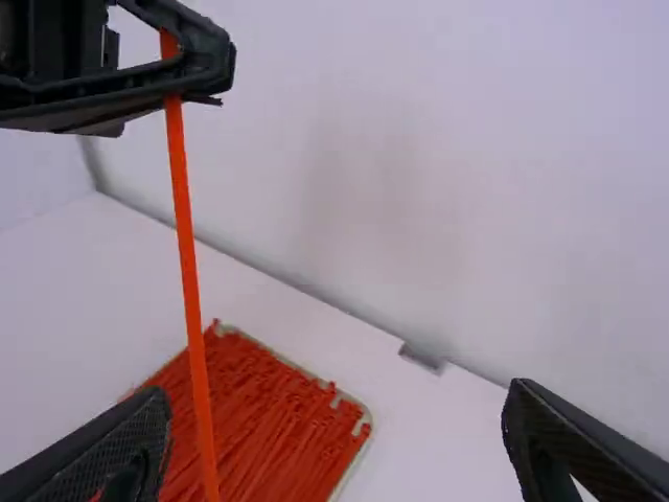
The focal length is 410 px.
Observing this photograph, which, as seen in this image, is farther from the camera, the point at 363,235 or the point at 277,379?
the point at 363,235

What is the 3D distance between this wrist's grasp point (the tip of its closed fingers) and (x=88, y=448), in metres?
0.050

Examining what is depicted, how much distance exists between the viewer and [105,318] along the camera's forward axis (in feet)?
1.897

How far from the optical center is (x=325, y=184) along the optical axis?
1.844 ft

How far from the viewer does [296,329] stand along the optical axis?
1.955 ft

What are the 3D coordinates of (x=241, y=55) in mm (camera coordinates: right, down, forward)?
(-123, -261, 533)

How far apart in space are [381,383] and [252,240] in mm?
320

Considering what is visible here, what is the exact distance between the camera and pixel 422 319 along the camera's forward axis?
587 mm

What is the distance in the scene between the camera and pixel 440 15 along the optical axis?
1.291ft

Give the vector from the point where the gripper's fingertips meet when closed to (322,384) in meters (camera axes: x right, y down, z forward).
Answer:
(-0.017, 0.125, 0.415)

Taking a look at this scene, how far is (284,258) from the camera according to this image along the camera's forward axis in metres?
0.677

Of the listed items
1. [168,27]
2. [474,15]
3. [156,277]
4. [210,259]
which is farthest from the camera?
[210,259]

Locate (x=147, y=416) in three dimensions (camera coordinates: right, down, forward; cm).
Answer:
(-3.9, 3.3, 8.4)

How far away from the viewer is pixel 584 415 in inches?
2.87

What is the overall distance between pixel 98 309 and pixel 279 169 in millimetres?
331

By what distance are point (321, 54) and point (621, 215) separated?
14.30 inches

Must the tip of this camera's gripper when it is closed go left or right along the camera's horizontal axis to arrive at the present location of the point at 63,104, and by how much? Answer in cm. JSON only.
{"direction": "left", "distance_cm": 8.8}

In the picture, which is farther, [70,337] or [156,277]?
[156,277]

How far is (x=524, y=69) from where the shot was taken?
380 millimetres

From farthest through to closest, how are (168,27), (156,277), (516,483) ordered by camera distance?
(156,277) > (516,483) > (168,27)

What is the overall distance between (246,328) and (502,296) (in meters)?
0.348

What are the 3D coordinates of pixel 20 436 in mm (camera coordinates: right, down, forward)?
(-340, 195, 438)

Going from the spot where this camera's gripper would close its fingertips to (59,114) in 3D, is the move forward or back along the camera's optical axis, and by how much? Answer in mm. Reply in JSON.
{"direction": "forward", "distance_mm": 41}

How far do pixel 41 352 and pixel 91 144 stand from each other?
17.95 inches

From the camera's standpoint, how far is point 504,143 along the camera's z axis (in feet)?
1.380

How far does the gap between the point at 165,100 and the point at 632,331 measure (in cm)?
50.4

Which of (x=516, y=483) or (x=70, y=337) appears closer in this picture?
(x=516, y=483)
